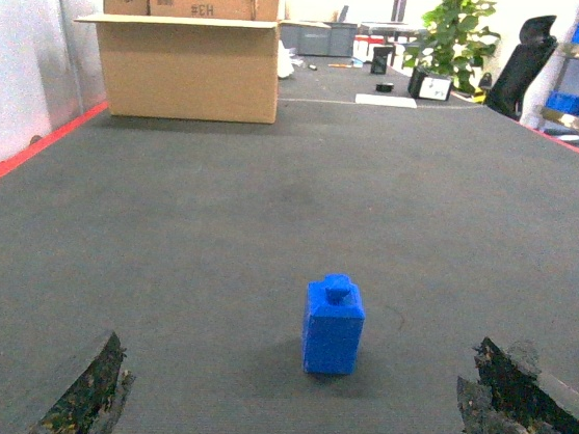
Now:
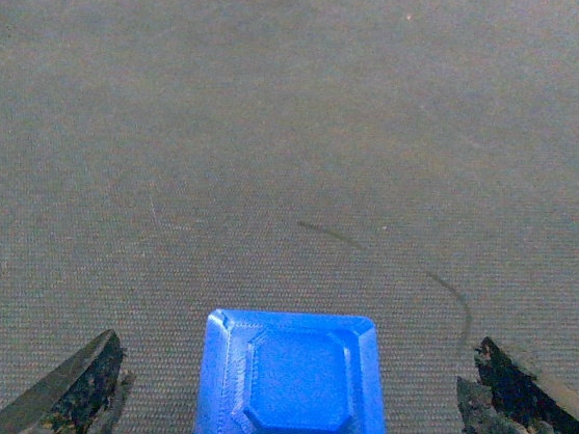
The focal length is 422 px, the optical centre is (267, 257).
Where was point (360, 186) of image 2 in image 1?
[358, 275]
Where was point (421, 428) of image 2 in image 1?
[391, 352]
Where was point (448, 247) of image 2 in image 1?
[400, 296]
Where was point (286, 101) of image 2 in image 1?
[318, 242]
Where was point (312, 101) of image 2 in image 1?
[331, 242]
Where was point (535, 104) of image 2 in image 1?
[443, 243]
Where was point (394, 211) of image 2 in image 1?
[374, 283]
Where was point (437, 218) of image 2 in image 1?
[394, 286]
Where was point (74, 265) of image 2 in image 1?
[235, 301]
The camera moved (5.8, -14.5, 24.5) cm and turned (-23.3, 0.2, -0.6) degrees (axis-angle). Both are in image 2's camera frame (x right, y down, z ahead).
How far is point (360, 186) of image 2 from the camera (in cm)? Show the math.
Match in image 1: (358, 275)
Lens distortion: small
Without the rotation = (358, 275) rotated by (23.3, -0.2, 0.6) degrees = (363, 97)
Disparity in y = 97 − 186 = -89 px
Pixels from centre = 97 − 257 = -160 px
Depth = (focal length × move down − pixels from centre × move ahead) / disparity = (422 × (-14.5) − (-160) × 24.5) / (-89) = (-6119 − (-3920)) / (-89) = -2199 / (-89) = 24.7 cm
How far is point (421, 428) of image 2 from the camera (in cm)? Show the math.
Match in image 1: (391, 352)
Lens distortion: small
Without the rotation = (391, 352) rotated by (23.3, -0.2, 0.6) degrees = (388, 179)
Disparity in y = 179 − 428 = -249 px
Pixels from centre = 179 − 257 = -78 px
Depth = (focal length × move down − pixels from centre × move ahead) / disparity = (422 × (-14.5) − (-78) × 24.5) / (-249) = (-6119 − (-1911)) / (-249) = -4208 / (-249) = 16.9 cm
